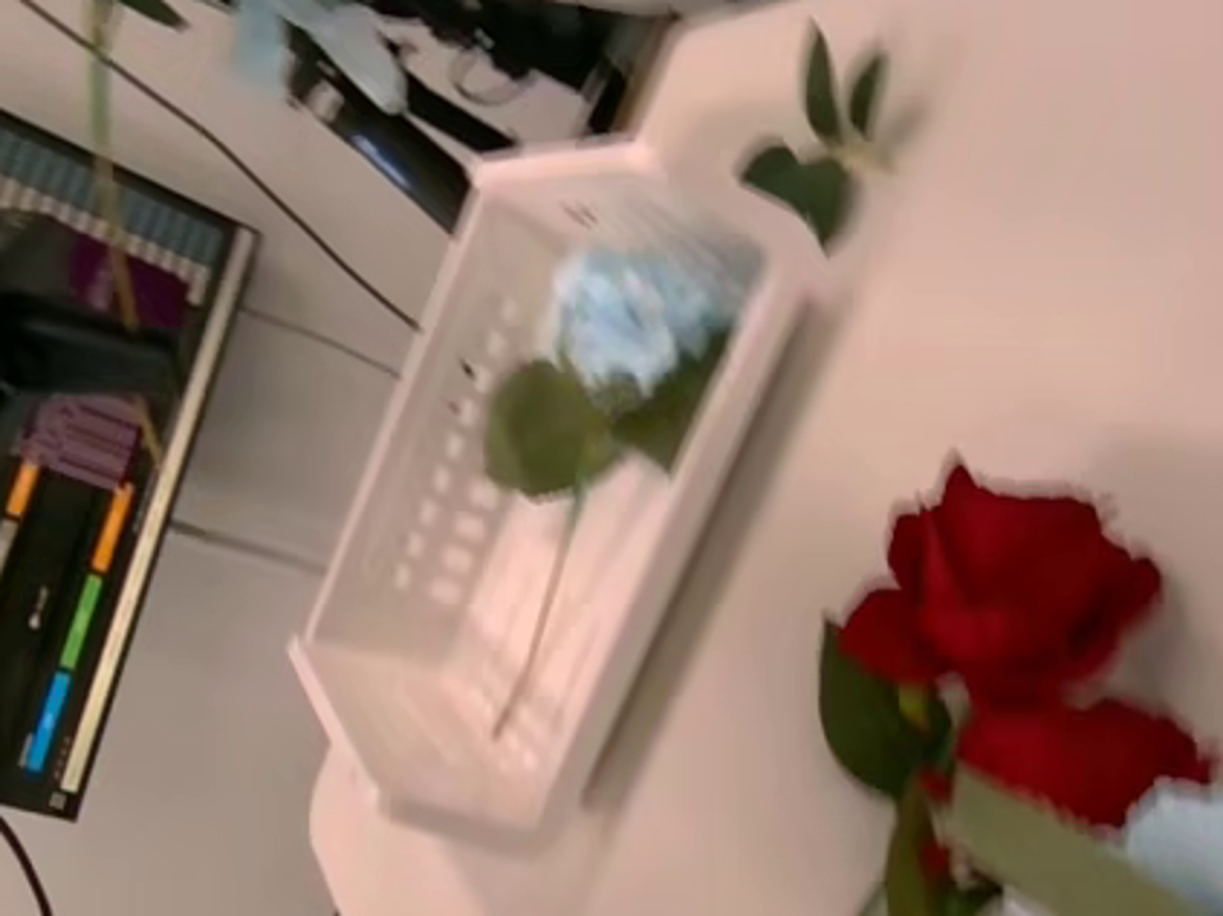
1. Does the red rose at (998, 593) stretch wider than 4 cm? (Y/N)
Y
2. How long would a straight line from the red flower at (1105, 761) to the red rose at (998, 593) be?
6.0 cm
